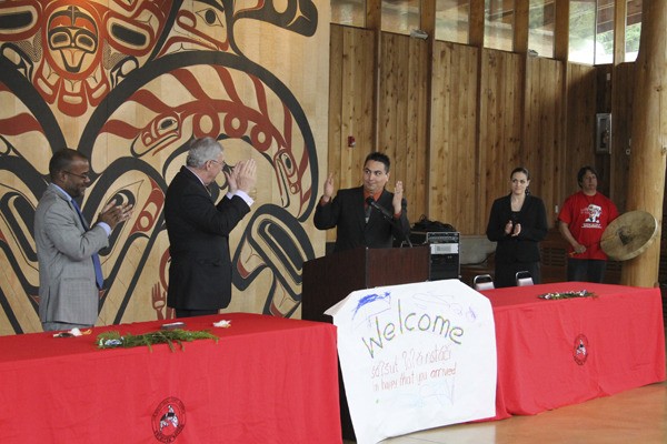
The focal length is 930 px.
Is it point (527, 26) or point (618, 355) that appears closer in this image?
point (618, 355)

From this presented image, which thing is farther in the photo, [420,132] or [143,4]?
[420,132]

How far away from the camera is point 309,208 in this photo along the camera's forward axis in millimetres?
7379

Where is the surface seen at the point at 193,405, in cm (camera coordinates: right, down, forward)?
(-55, 72, 364)

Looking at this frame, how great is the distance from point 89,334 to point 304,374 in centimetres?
93

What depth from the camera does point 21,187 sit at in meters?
5.95

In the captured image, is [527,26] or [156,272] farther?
[527,26]

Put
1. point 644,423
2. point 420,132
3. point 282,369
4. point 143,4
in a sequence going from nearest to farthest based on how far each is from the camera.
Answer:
point 282,369 < point 644,423 < point 143,4 < point 420,132

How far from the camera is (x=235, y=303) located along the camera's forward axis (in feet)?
23.0

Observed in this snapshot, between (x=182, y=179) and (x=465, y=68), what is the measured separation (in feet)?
26.0

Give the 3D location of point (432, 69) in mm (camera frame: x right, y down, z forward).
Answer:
(1225, -1882, 11414)

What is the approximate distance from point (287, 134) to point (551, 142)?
261 inches

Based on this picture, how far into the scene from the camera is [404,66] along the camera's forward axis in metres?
11.2

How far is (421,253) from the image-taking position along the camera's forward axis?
4.78m

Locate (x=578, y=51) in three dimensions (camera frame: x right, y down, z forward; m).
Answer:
(3.51, -2.45, 13.29)

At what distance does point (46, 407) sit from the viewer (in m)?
3.21

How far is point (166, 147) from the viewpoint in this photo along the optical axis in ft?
21.6

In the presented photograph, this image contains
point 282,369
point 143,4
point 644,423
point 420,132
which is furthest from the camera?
point 420,132

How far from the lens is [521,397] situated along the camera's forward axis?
5.18 meters

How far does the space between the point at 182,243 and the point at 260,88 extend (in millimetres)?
2714

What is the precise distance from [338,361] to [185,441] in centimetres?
94

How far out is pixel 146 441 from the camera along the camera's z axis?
11.4 ft

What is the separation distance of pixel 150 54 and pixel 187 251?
2.41 meters
